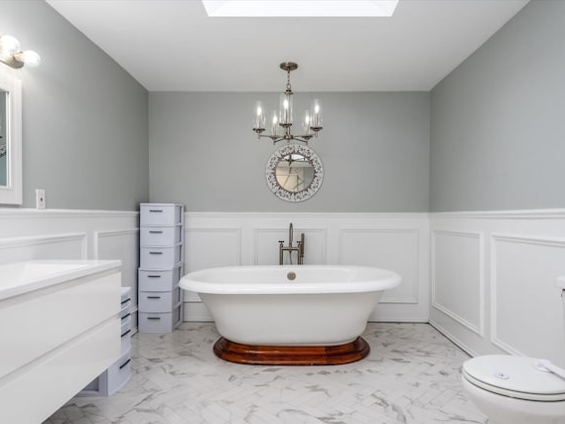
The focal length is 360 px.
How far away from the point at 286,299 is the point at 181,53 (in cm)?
204

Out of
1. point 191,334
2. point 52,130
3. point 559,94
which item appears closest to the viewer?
point 559,94

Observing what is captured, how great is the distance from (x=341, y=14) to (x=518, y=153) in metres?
1.41

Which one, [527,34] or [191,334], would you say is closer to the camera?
[527,34]

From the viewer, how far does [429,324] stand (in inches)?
140

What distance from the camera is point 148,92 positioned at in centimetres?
371

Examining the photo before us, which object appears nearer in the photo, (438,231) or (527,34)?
(527,34)

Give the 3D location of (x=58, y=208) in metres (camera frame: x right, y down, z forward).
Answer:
(-1.40, -0.02, 2.29)

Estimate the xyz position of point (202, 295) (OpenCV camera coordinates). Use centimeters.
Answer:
(-58, 61, 263)

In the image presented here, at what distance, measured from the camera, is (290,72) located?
3165 mm

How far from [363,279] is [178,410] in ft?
6.00

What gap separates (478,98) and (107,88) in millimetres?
2870

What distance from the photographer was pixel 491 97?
249cm

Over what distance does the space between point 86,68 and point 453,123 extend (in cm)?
293

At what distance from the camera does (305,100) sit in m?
3.65

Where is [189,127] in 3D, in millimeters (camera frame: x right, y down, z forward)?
(-952, -864, 3711)

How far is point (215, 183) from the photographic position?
146 inches

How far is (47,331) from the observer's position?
1.37 m

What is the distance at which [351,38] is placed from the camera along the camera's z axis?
2.52 metres

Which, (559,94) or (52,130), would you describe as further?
(52,130)

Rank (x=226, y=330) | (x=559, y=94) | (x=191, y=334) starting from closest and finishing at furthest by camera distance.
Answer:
(x=559, y=94) → (x=226, y=330) → (x=191, y=334)

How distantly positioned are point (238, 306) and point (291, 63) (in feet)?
6.44

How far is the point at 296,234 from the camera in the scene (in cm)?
366
